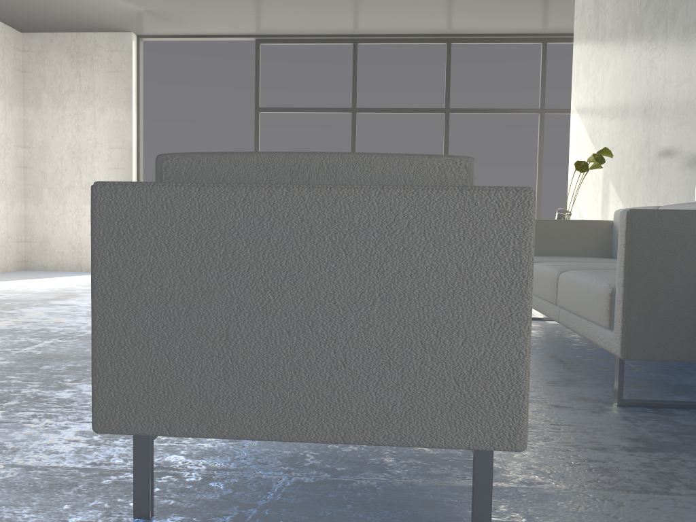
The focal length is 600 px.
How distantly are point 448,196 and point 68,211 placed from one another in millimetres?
6259

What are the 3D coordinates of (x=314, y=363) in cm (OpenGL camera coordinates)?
(-6, -17, -101)

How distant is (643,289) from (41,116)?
20.9ft

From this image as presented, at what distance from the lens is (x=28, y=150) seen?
6380mm

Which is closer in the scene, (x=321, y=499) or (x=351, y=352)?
(x=351, y=352)

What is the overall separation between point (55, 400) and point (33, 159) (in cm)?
544

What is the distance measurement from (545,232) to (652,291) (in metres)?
1.80

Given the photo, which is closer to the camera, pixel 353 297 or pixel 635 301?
pixel 353 297

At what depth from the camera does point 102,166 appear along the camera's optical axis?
633cm

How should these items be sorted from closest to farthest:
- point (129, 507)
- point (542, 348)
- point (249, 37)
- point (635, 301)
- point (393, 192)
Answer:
1. point (393, 192)
2. point (129, 507)
3. point (635, 301)
4. point (542, 348)
5. point (249, 37)

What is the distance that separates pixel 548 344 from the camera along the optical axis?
2.77 metres

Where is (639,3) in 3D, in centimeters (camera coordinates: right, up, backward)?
(181, 160, -373)

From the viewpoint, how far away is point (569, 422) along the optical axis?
65.0 inches

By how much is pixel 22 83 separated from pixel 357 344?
6660 millimetres

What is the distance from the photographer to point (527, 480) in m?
1.26

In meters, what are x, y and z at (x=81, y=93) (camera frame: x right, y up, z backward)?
(-2.79, 1.75, -6.30)

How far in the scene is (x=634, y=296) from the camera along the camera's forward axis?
68.5 inches

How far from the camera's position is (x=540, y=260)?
3.01 meters

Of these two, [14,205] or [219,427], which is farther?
[14,205]

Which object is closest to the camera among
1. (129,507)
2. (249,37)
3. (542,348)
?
(129,507)

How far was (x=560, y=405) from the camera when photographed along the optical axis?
1812 mm

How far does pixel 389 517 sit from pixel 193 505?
1.20 ft

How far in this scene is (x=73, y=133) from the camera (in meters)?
6.33
